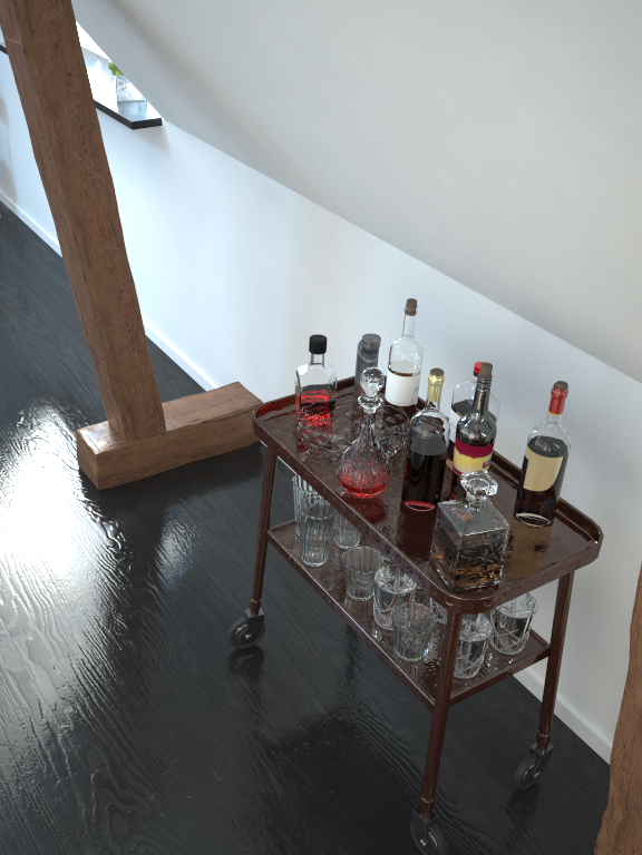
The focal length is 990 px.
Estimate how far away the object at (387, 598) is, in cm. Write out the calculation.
Edges: (390, 563), (390, 630)
Physical size ~ 14.5 cm
Size in pixels = 630 - 563 = 67 px
Distance = focal length * physical size / size in pixels = 990 * 14.5 / 67 = 214.3 cm
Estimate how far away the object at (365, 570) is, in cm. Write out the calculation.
Edges: (363, 545), (363, 601)
Physical size ~ 12.6 cm
Size in pixels = 601 - 545 = 56 px
Distance = focal length * physical size / size in pixels = 990 * 12.6 / 56 = 222.8 cm
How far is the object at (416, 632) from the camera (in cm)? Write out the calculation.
Edges: (412, 601), (412, 663)
Physical size ~ 12.8 cm
Size in pixels = 663 - 601 = 62 px
Distance = focal length * physical size / size in pixels = 990 * 12.8 / 62 = 204.4 cm
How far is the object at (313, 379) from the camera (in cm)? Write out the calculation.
Edges: (315, 333), (318, 414)
Physical size ~ 18.1 cm
Size in pixels = sqrt((318 - 315)**2 + (414 - 333)**2) = 81 px
Distance = focal length * physical size / size in pixels = 990 * 18.1 / 81 = 221.2 cm
